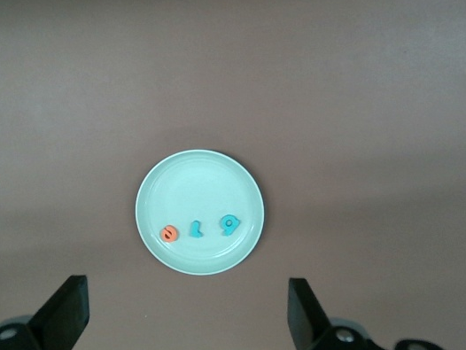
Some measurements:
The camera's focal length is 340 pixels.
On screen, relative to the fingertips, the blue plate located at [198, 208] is higher.
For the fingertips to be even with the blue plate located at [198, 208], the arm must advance 14.9 inches.
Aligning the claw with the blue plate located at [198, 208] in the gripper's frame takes 0.4 inches left and 2.4 inches down.
